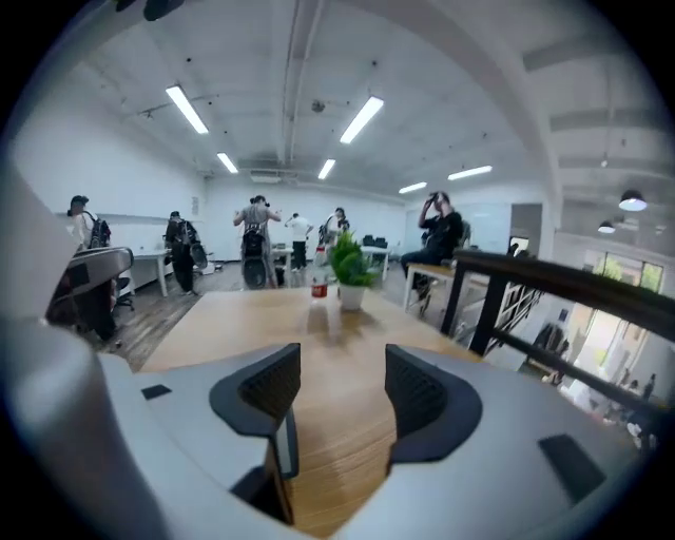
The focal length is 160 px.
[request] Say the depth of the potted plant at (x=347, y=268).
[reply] about 0.52 m
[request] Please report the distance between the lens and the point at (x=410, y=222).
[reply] about 6.66 m
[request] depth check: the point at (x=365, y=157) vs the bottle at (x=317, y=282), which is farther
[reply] the point at (x=365, y=157)
